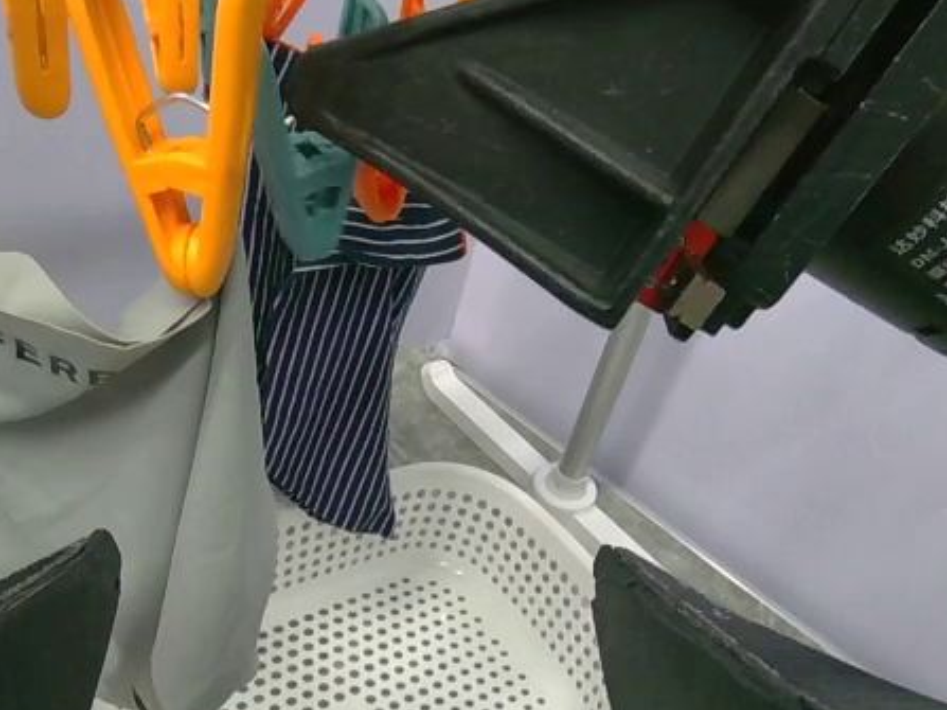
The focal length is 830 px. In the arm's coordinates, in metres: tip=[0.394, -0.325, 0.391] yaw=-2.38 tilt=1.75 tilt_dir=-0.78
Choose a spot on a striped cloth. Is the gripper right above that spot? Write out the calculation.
Striped cloth: pixel (327, 376)
Where the gripper would land: below the image
Error right in the image ≈ -0.002 m
Error up in the image ≈ 0.252 m
Image right, in the arm's axes = (cos(yaw), sin(yaw)) = (cos(-2.38), sin(-2.38)) = (-0.724, -0.690)
Image up, in the arm's axes = (-sin(yaw), cos(yaw)) = (0.690, -0.724)
Move = error right × image right + error up × image up = -0.002 × (-0.724, -0.690) + 0.252 × (0.690, -0.724) = (0.175, -0.181) m
New position = tip + move = (0.394, -0.325) + (0.175, -0.181) = (0.569, -0.506) m
Length of the move = √(0.175² + (-0.181)²) = 0.252 m
Lined up (within 0.02 m)? 0.252 ≥ 0.02, so no
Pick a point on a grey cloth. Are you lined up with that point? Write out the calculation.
Grey cloth: pixel (30, 416)
Where the gripper would land: below the image
Error right in the image ≈ -0.073 m
Error up in the image ≈ 0.045 m
Image right, in the arm's axes = (cos(yaw), sin(yaw)) = (cos(-2.38), sin(-2.38)) = (-0.724, -0.690)
Image up, in the arm's axes = (-sin(yaw), cos(yaw)) = (0.690, -0.724)
Move = error right × image right + error up × image up = -0.073 × (-0.724, -0.690) + 0.045 × (0.690, -0.724) = (0.084, 0.018) m
New position = tip + move = (0.394, -0.325) + (0.084, 0.018) = (0.478, -0.307) m
Length of the move = √(0.084² + 0.018²) = 0.086 m
Lined up (within 0.02 m)? 0.086 ≥ 0.02, so no
